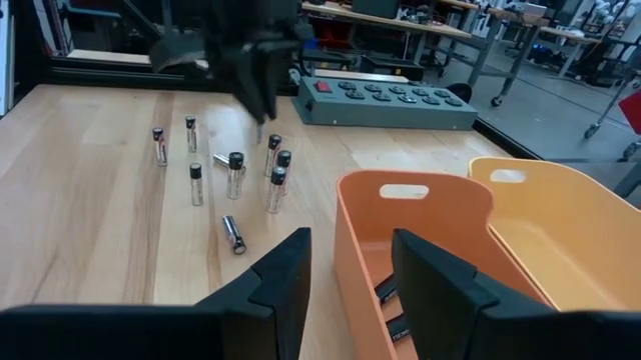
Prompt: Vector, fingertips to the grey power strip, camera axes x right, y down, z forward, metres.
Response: (0.009, -0.143, 0.393)

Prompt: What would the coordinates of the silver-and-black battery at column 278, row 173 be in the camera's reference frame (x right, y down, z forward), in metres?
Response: (-0.040, -0.008, 0.300)

